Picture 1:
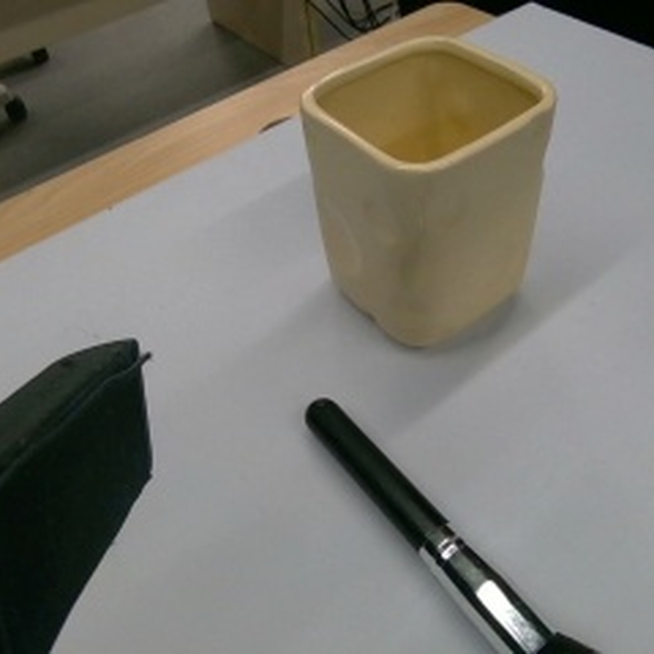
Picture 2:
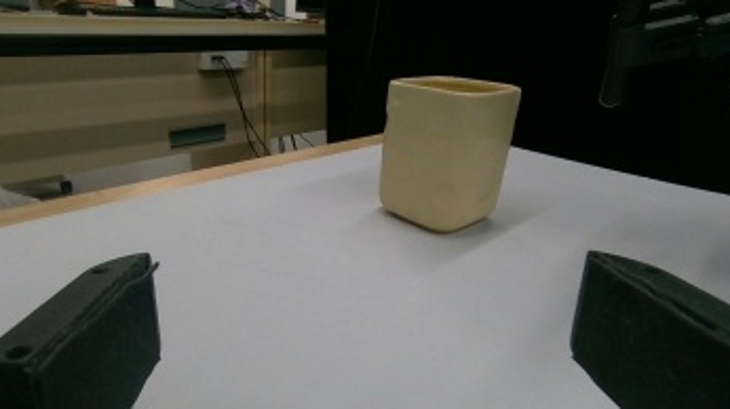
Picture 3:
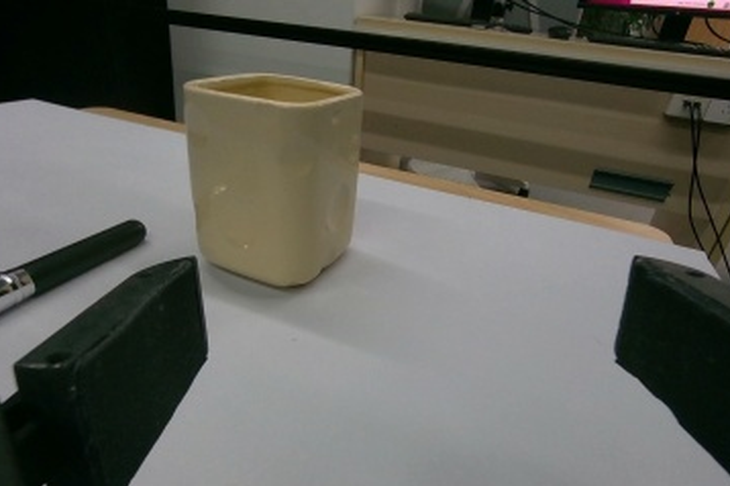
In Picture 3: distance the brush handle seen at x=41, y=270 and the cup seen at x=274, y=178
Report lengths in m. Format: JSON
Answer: {"estimate_m": 0.139}
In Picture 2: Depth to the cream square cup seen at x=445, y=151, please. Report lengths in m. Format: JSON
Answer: {"estimate_m": 0.326}
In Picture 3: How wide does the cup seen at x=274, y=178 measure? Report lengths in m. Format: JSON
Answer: {"estimate_m": 0.095}
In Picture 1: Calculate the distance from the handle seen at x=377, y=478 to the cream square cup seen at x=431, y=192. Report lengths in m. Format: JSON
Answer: {"estimate_m": 0.110}
